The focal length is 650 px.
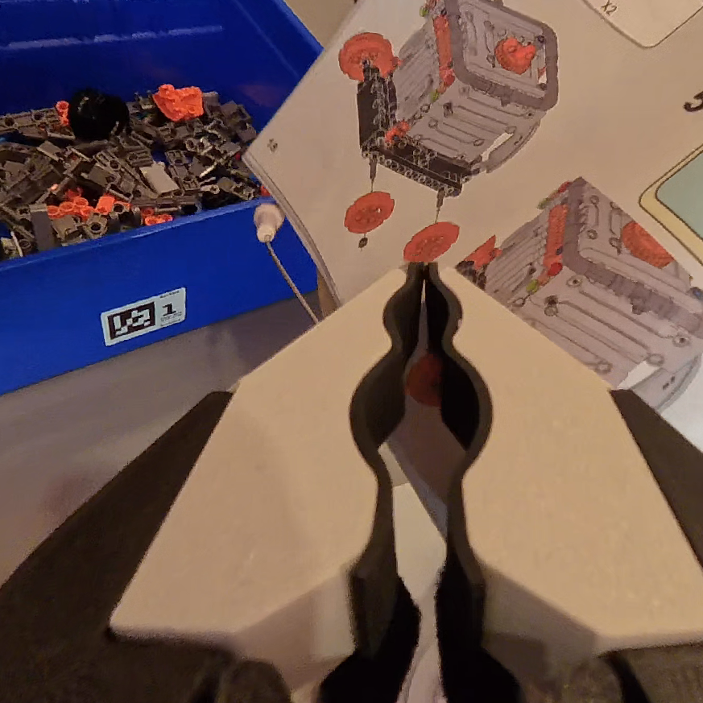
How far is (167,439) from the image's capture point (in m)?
0.090

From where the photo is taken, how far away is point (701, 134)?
12.8 centimetres

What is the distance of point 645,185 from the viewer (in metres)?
0.132

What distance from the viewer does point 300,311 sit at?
1.293ft

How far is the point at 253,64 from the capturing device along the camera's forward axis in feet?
1.407

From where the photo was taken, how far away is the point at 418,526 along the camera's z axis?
1.075ft

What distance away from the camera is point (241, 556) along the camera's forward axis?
0.073 m

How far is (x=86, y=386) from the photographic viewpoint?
342 millimetres
